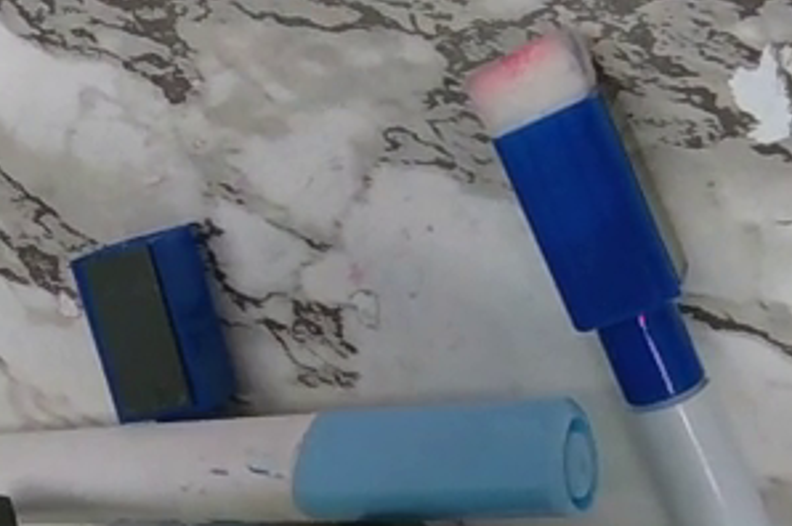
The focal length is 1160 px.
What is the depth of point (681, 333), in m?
0.121
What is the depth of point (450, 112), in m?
0.132
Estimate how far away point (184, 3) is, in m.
0.142
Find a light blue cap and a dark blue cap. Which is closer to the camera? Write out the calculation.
Light blue cap: at (450, 460), depth ≈ 12.0 cm
Dark blue cap: at (150, 330), depth ≈ 14.5 cm
Depths: 12.0 < 14.5
Closer to the camera: light blue cap
